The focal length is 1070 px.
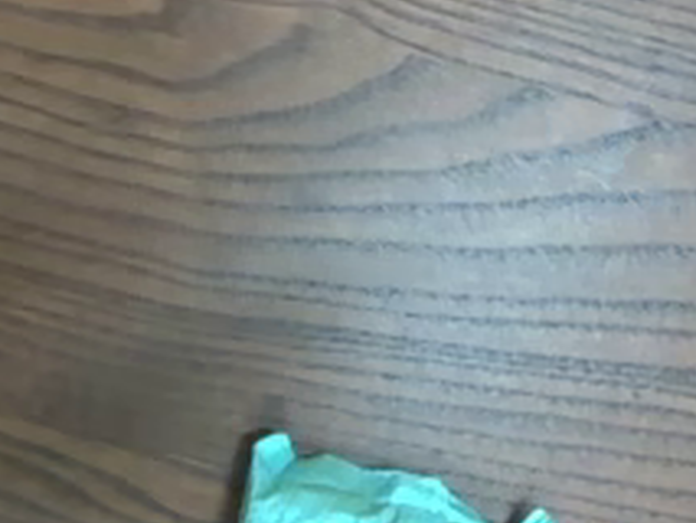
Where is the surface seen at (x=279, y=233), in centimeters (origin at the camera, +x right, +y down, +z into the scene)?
(-1.9, -0.7, 28.3)

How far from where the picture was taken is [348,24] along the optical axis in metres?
0.284

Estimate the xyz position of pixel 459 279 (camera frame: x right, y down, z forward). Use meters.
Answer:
(0.027, 0.005, 0.289)

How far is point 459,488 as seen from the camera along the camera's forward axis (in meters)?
0.290

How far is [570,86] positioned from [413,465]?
0.107 meters

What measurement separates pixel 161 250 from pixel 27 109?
0.052 m

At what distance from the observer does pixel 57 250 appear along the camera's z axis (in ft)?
0.901

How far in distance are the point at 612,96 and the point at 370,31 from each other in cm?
6.4

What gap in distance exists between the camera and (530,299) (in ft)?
0.957

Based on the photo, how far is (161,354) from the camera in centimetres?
27.9

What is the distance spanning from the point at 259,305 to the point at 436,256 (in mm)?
48

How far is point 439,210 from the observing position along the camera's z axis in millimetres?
288

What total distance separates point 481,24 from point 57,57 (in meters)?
0.111

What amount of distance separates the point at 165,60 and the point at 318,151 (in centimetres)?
4.7

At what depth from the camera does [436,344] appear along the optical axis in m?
0.288

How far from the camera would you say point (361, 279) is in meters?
0.286

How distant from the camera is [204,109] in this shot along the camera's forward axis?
0.279m

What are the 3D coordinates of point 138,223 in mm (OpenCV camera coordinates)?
(-56, -10, 277)
